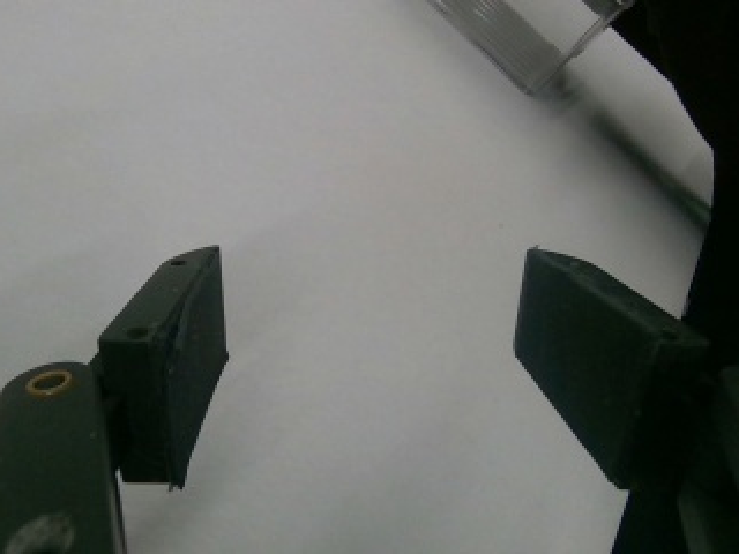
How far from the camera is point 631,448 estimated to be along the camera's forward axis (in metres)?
0.08

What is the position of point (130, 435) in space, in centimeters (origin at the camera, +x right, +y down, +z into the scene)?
(-3.5, 2.3, 6.9)

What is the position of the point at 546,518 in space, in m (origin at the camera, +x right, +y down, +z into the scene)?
(0.065, 0.090, 0.193)

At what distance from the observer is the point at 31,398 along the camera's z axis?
61 mm

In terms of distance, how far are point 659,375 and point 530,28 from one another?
398 millimetres

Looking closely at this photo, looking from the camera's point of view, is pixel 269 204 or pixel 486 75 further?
pixel 486 75

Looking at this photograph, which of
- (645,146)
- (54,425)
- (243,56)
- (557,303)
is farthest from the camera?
(645,146)

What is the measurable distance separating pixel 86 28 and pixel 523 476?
0.25 metres

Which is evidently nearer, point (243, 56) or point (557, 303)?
point (557, 303)

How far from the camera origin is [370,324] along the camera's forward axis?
7.66 inches

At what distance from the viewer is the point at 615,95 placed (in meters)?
0.43

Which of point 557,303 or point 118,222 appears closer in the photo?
point 557,303

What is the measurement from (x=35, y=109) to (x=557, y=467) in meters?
0.24

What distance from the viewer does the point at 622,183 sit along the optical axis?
0.36 m

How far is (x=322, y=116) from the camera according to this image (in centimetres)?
23.7

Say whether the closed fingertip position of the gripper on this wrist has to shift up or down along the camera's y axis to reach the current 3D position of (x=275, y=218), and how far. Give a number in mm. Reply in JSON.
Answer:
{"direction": "up", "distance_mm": 25}

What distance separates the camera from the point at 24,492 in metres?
0.05

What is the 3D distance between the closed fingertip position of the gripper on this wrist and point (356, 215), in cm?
11.0

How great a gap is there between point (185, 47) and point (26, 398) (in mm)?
196

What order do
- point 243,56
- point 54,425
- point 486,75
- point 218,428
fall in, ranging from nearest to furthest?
point 54,425
point 218,428
point 243,56
point 486,75

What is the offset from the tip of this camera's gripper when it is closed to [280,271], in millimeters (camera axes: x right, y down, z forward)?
(-32, -4, 73)

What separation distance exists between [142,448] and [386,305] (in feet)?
0.46

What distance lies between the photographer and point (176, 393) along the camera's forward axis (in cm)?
7.3

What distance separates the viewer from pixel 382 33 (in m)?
0.30

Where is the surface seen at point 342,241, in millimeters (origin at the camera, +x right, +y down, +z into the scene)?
(-12, -15, 207)

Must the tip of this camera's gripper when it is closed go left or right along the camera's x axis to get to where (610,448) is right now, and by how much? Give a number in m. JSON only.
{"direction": "right", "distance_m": 0.040}

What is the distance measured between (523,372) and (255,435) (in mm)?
125
